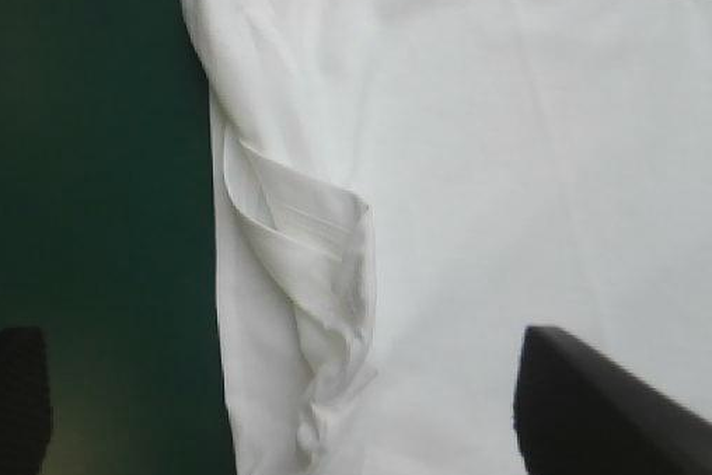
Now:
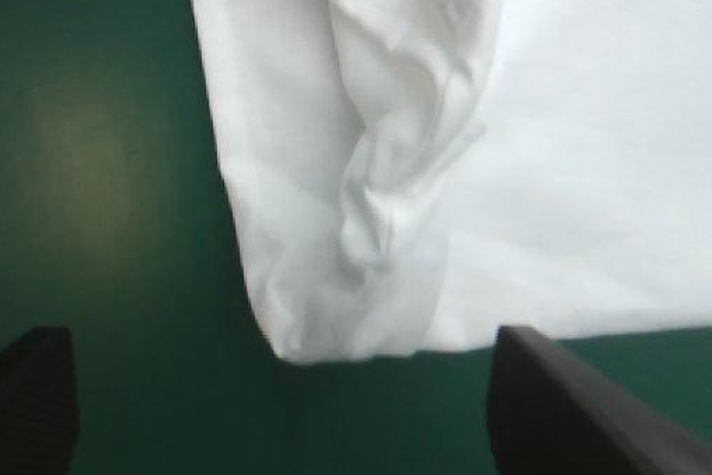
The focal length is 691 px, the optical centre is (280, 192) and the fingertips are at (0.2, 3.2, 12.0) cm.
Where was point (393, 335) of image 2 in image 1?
out of view
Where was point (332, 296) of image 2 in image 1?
out of view
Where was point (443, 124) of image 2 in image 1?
[350, 364]
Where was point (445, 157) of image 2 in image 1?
[354, 386]
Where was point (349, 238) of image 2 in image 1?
[302, 434]
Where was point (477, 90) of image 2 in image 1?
[366, 346]
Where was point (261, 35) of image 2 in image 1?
[255, 321]
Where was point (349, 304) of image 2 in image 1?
out of view
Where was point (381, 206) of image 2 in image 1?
[320, 412]
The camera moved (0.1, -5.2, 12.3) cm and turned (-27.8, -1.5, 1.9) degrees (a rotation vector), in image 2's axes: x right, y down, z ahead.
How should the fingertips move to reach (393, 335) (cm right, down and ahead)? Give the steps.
Same point in image 1: out of view, so can't triangulate
Estimated depth ≈ 16.6 cm
Right of the camera = (x − centre x) × depth / focal length = (393 − 280) × 16.6 / 691 = 2.7 cm
Down from the camera = (y − centre y) × depth / focal length = (335 − 192) × 16.6 / 691 = 3.4 cm
From the fingertips = (right, down, depth) − fingertips = (2.7, 3.4, 16.6) − (0.2, 3.2, 12.0) = (2.5, 0.2, 4.6) cm
Is that point where the fingertips would close? no
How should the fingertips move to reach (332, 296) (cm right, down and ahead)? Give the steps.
Same point in image 1: out of view, so can't triangulate
Estimated depth ≈ 16.6 cm
Right of the camera = (x − centre x) × depth / focal length = (332 − 280) × 16.6 / 691 = 1.2 cm
Down from the camera = (y − centre y) × depth / focal length = (296 − 192) × 16.6 / 691 = 2.5 cm
From the fingertips = (right, down, depth) − fingertips = (1.2, 2.5, 16.6) − (0.2, 3.2, 12.0) = (1.0, -0.7, 4.6) cm
Is that point where the fingertips would close? no
